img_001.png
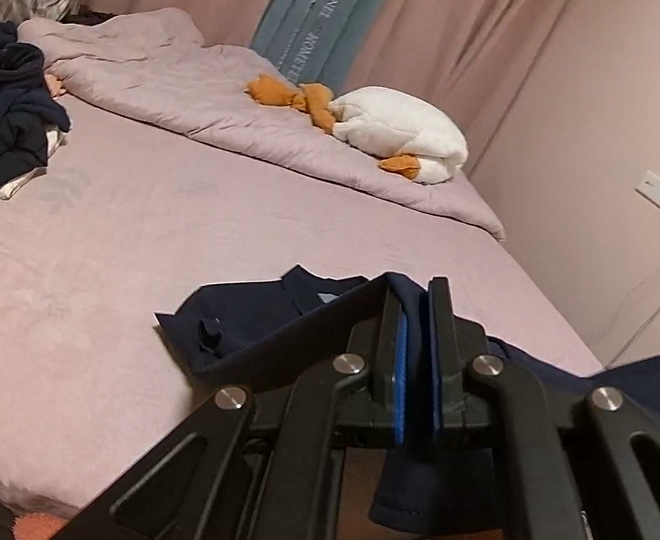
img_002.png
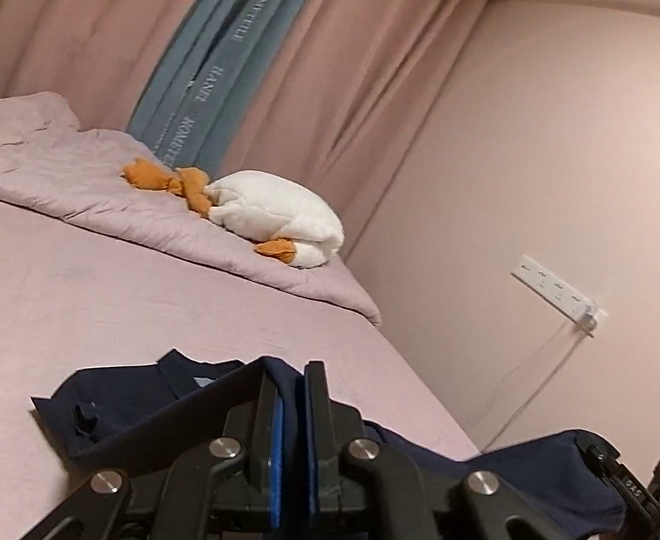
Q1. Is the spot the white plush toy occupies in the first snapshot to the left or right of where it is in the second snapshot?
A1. right

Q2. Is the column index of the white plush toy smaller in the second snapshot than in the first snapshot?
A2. yes

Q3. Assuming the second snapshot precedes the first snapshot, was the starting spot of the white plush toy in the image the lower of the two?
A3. yes

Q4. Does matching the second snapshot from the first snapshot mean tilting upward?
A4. yes

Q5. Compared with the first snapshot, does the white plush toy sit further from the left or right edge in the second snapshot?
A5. right

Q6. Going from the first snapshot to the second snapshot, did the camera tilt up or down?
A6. up

